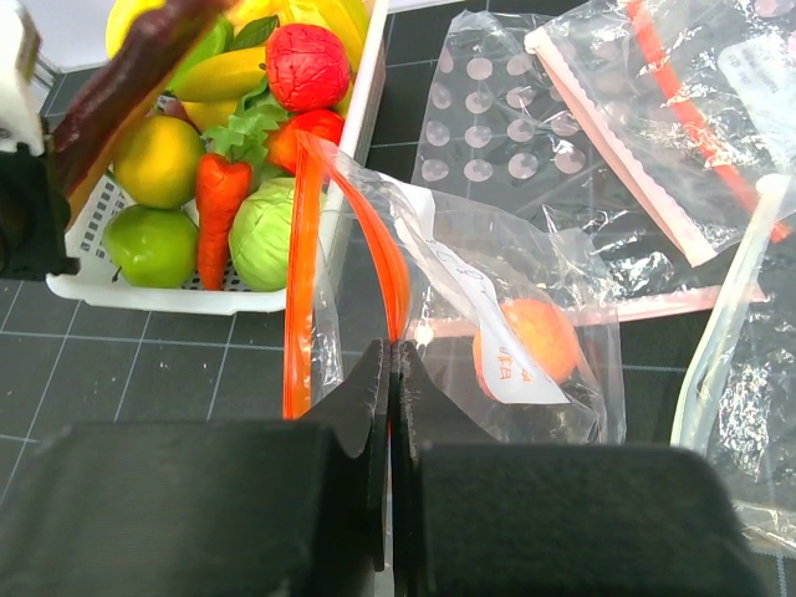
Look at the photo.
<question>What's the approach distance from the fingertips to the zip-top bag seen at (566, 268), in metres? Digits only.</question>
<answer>0.168</answer>
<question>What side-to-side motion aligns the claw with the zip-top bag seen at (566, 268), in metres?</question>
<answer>right by 0.126</answer>
